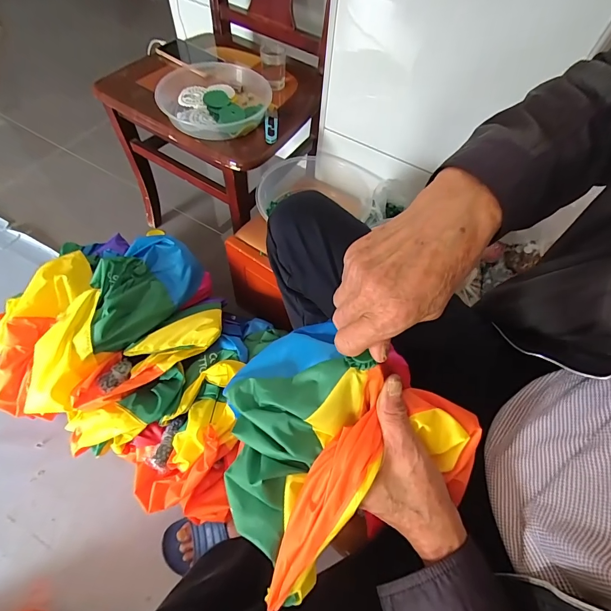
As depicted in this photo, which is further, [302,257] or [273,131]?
[273,131]

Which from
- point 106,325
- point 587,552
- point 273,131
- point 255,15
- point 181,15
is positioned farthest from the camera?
point 181,15

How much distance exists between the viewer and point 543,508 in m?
0.286

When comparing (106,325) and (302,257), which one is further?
(106,325)

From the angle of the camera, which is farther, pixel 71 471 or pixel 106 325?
pixel 71 471

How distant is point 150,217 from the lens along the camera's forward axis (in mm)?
1107

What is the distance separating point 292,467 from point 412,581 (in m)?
0.122

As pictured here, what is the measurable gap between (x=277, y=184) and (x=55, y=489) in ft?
2.778

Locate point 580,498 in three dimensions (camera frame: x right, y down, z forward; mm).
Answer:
(206, 145, 268)

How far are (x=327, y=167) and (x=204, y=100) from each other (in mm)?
305

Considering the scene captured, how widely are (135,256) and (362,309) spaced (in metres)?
0.618

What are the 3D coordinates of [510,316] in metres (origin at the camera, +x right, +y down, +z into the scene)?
(0.252, 0.013, 0.441)

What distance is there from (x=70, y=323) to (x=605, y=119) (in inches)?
30.79

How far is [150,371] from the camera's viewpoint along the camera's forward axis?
26.83 inches

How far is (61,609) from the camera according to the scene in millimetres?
657

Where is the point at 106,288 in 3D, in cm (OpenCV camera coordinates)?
(-38.2, -3.2, 68.6)

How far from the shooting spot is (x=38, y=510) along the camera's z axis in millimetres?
741

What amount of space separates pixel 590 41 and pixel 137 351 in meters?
1.113

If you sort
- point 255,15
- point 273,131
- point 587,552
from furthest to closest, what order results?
1. point 255,15
2. point 273,131
3. point 587,552

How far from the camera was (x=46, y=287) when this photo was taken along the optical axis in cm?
74.9

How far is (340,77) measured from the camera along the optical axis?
116.8cm

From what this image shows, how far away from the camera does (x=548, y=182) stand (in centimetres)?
26.8

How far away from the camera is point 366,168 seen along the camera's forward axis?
80.6cm
